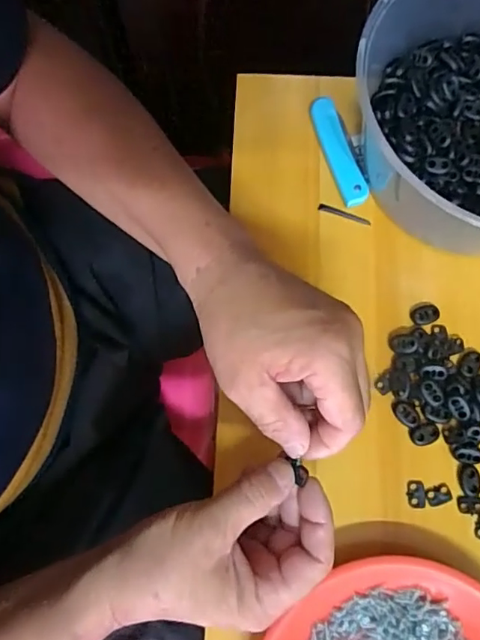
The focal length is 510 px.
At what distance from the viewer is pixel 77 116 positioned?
31.6 cm

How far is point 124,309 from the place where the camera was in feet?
1.577

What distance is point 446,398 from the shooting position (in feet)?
1.237

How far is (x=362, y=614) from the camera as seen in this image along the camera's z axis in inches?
13.71

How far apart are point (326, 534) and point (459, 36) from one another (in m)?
0.407

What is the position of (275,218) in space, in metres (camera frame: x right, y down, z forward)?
(0.029, -0.083, 0.418)

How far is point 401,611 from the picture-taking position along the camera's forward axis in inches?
13.66

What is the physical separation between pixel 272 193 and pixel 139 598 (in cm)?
30.0

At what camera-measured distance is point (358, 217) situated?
42.4cm

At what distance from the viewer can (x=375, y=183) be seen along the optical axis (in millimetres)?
419

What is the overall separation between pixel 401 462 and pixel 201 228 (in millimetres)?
228

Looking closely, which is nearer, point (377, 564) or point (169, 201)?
point (169, 201)

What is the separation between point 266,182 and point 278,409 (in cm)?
21.0

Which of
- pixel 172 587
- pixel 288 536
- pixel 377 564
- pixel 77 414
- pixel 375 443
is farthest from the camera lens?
pixel 77 414

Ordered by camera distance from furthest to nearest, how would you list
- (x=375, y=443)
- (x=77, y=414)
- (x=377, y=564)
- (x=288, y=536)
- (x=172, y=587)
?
(x=77, y=414) → (x=375, y=443) → (x=377, y=564) → (x=288, y=536) → (x=172, y=587)

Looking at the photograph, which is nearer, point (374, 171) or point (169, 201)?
point (169, 201)

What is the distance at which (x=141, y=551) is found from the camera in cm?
27.6

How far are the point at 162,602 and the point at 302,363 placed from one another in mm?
147

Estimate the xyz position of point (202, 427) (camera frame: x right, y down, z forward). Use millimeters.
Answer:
(-42, 119, 571)

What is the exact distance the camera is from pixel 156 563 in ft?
0.891

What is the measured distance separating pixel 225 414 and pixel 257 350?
138 millimetres

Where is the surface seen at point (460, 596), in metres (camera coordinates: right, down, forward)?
(0.144, 0.180, 0.338)

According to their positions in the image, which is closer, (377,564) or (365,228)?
(377,564)
